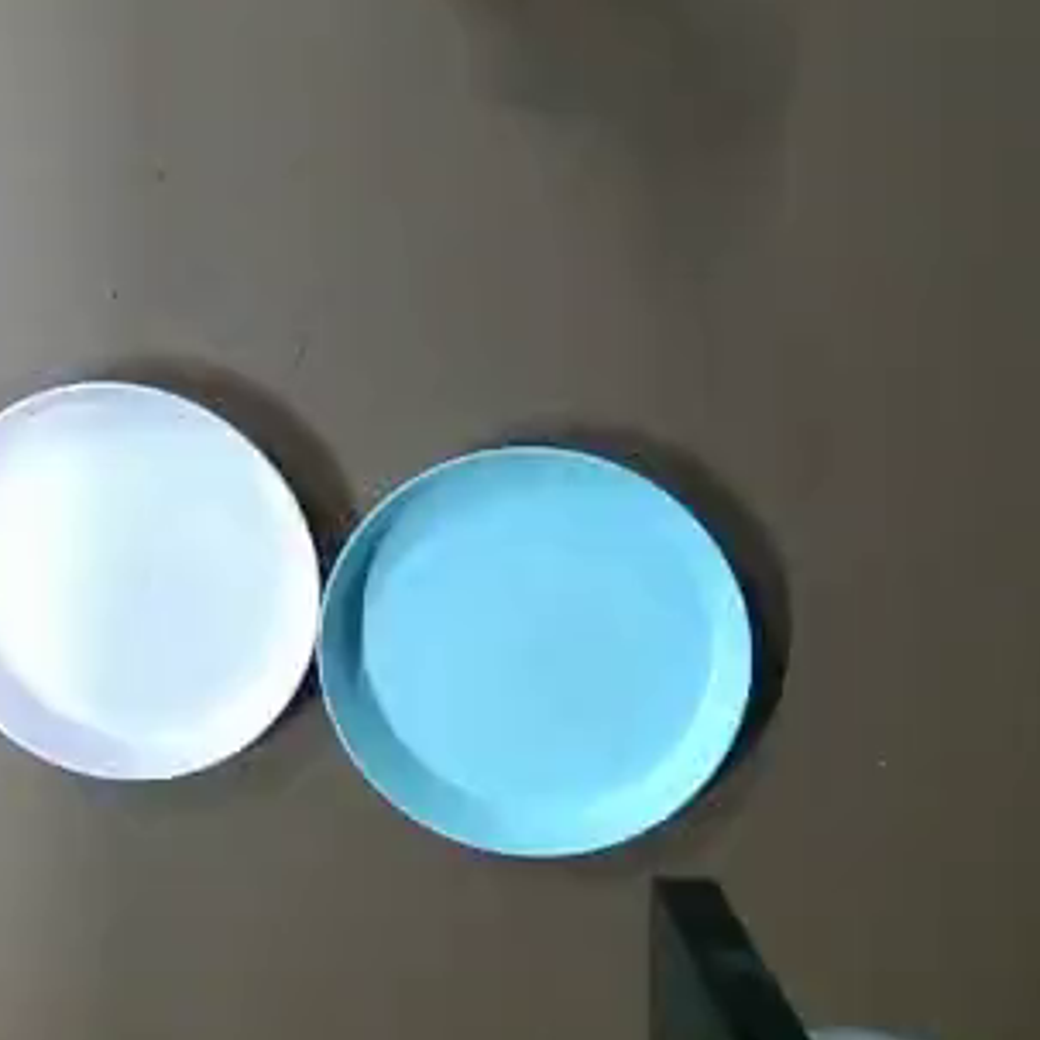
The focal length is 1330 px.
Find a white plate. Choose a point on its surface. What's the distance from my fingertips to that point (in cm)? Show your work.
Where the fingertips would meet: pixel (267, 893), depth ≈ 15.6 cm
White plate: pixel (121, 578), depth ≈ 60.4 cm
Forward = object depth − fingertip depth = 60.4 − 15.6 = 44.8 cm
Right of the fingertips ≈ -9.1 cm
Down from the fingertips ≈ 1.4 cm
Straight-line distance = √(forward² + right² + down²) = √(44.8² + (-9.1)² + 1.4²) = 45.7 cm
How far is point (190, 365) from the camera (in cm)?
58.6
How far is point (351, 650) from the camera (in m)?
0.592
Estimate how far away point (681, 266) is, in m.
0.543
